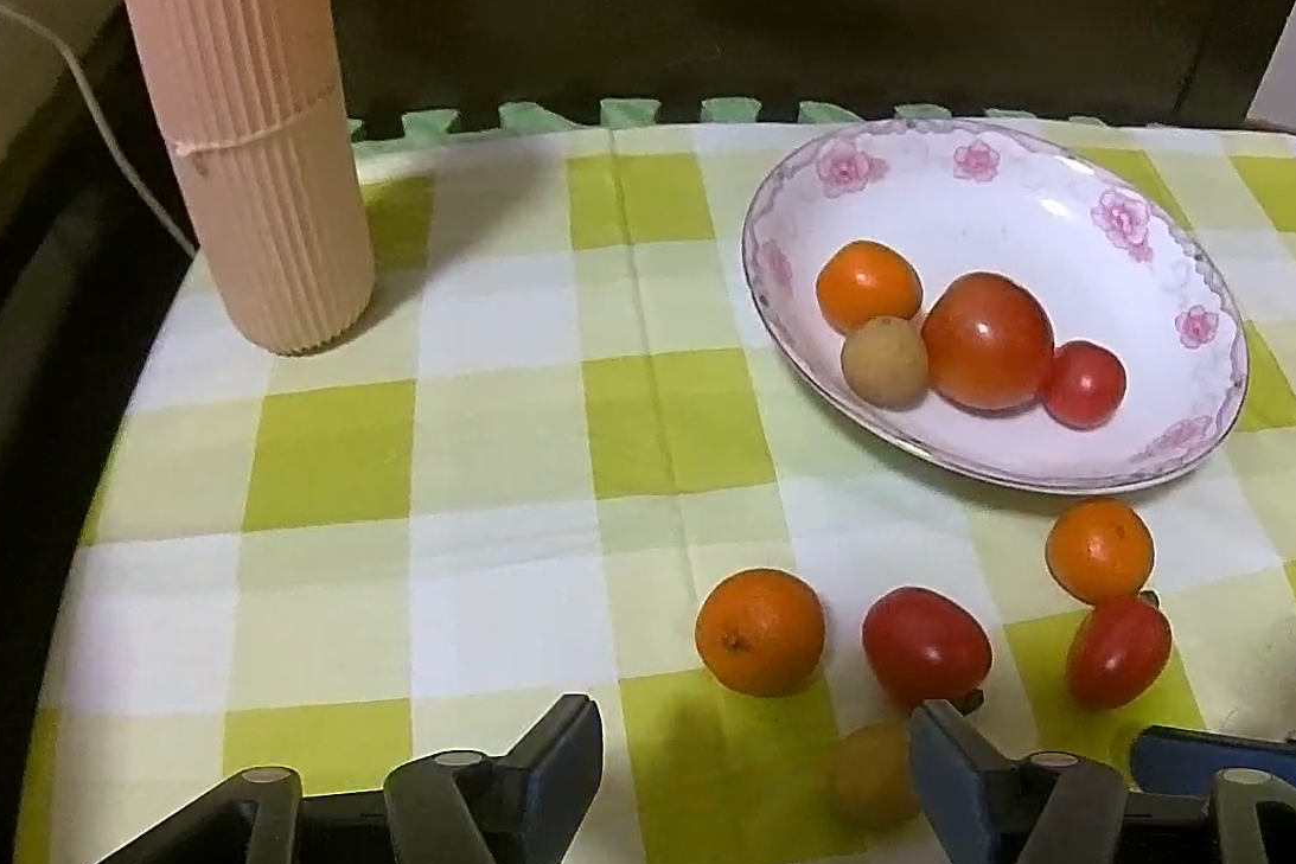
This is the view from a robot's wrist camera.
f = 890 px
Q: Let's figure out how wide the red tomato near (925, 646) is. Answer in millimetres. Roughly is fine. Write numbers in words.
A: twenty-nine millimetres
Q: For my lab report, what is the width of the orange fruit near (760, 625)? Answer in millimetres. Roughly is fine. Write numbers in words.
A: thirty-two millimetres
Q: So how far away from us is the orange fruit near (760, 625) in this picture? Answer in millimetres. Roughly is fine. Write numbers in words.
A: two hundred sixteen millimetres
Q: What's the camera depth reading for the green-and-white checked cloth? Answer in millimetres. Roughly is fine. Write numbers in words.
A: two hundred thirty-nine millimetres
